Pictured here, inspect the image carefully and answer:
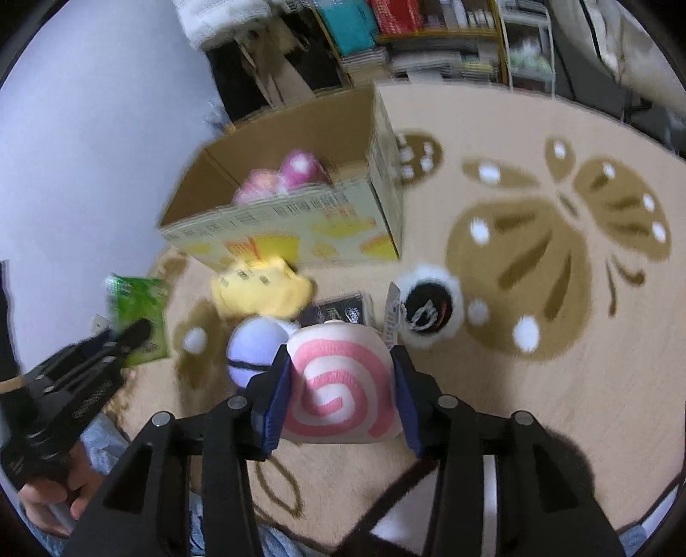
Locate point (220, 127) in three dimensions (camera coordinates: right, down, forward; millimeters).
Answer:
(-567, -730, 978)

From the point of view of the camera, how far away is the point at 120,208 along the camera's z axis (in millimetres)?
805

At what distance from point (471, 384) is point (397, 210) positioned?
167mm

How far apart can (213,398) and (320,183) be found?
267 mm

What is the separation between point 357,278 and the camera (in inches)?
9.91

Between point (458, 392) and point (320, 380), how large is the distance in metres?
0.132

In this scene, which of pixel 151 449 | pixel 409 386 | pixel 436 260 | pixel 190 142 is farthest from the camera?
pixel 190 142

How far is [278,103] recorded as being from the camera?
0.986 meters

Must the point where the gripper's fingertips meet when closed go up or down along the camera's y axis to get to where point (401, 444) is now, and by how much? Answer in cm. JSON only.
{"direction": "down", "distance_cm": 8.8}

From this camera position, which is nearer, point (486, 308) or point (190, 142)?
point (486, 308)

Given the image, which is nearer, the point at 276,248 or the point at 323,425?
the point at 323,425

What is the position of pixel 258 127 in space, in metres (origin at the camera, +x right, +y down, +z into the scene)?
(-0.099, -0.187, 0.263)

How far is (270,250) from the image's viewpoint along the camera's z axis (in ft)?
0.825

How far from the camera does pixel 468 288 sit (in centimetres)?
20.8

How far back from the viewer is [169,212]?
0.835ft

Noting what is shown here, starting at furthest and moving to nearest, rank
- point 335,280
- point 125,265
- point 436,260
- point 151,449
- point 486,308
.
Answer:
point 125,265 → point 335,280 → point 436,260 → point 486,308 → point 151,449

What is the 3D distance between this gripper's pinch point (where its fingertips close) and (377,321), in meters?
0.101

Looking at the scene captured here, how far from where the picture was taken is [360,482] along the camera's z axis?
16.9 cm

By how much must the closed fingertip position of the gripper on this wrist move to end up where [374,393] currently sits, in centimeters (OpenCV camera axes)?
(1.2, 0.8, -2.8)

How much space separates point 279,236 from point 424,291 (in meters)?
0.135

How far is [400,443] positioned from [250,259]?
23.2cm

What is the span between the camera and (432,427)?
6.9cm

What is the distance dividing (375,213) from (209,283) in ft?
0.859

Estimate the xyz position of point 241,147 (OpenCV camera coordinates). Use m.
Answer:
(-0.132, -0.177, 0.293)

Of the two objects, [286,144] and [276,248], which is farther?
[286,144]

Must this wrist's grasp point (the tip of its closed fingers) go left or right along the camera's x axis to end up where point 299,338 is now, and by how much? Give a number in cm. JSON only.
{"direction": "left", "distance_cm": 1.9}

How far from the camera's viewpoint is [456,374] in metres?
0.183
